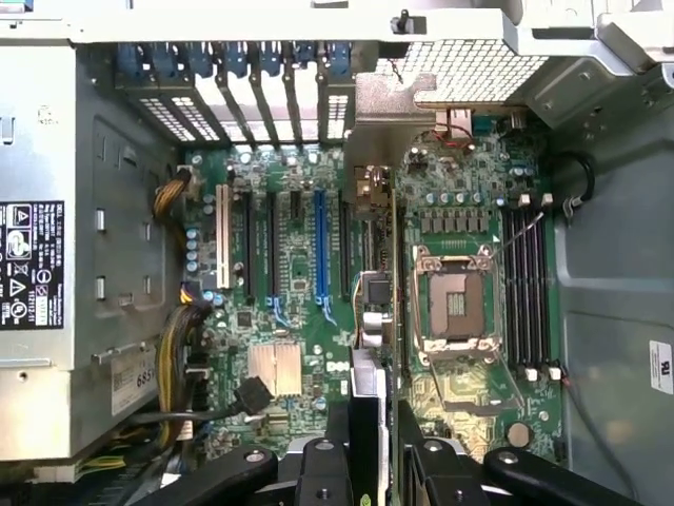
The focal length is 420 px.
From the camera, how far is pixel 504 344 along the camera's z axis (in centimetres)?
35.8

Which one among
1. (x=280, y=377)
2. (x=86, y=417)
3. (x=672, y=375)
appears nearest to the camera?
(x=86, y=417)

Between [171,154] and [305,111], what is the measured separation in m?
0.13

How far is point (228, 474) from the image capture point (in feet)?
0.28

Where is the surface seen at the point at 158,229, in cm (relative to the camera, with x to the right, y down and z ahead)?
(-13.6, -2.2, 31.6)

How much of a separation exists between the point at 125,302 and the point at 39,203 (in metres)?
0.08

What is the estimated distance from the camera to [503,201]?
0.36 metres

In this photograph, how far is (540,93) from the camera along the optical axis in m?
0.30

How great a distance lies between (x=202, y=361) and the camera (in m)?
0.34

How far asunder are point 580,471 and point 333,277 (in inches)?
10.14

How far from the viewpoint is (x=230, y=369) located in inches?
13.70

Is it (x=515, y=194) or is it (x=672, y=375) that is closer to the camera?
(x=672, y=375)

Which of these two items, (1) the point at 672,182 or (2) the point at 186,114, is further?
(2) the point at 186,114

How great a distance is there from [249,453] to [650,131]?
0.947 ft

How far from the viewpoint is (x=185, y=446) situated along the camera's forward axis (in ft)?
1.06

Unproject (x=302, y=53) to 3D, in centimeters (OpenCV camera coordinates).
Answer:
(-2.0, -12.2, 24.6)

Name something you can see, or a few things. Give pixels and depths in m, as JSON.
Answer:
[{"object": "card", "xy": [364, 411], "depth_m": 0.119}]

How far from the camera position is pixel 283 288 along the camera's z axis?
0.35 metres
